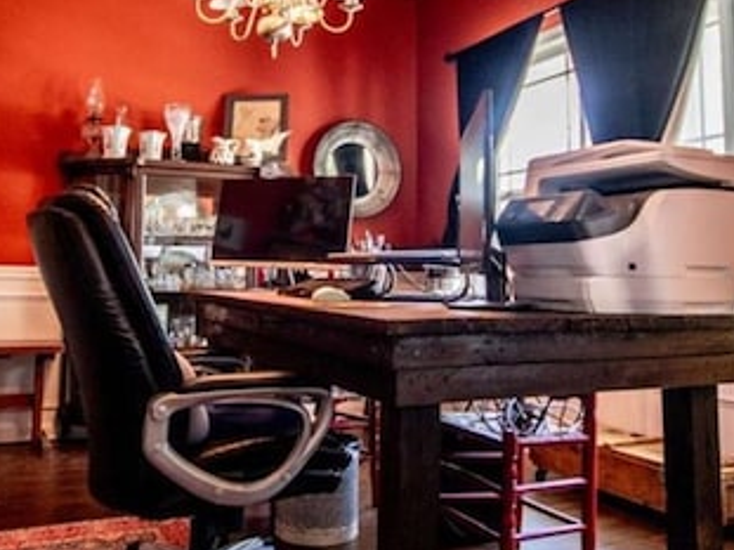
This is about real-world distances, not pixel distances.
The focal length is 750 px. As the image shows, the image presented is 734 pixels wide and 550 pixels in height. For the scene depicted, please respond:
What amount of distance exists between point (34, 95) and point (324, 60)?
1.80m

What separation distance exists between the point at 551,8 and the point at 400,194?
164 centimetres

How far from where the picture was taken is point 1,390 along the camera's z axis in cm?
392

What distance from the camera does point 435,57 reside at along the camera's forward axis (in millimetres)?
4856

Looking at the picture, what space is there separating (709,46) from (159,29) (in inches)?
116

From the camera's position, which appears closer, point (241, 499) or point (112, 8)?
point (241, 499)

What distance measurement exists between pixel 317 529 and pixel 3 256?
8.14 feet

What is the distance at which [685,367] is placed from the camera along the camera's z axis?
175 cm

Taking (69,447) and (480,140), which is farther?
(69,447)

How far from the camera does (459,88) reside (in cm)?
453

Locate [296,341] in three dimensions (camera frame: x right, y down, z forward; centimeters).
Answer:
(-17, 15, 180)

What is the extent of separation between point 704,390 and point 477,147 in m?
0.77

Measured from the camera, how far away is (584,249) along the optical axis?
1.68 m

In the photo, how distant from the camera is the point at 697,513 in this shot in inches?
70.6

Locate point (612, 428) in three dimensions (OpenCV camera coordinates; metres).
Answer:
(1.08, 0.67, 3.48)

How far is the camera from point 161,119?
4305mm

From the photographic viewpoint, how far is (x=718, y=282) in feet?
5.79

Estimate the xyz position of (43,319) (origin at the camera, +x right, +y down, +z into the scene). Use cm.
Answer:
(-178, 24, 406)

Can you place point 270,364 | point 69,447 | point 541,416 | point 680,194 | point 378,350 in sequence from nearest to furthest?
1. point 378,350
2. point 680,194
3. point 270,364
4. point 541,416
5. point 69,447

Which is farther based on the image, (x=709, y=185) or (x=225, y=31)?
(x=225, y=31)

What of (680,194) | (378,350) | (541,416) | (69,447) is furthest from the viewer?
(69,447)

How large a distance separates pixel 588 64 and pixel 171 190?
7.61ft

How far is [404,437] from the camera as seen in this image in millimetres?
1394
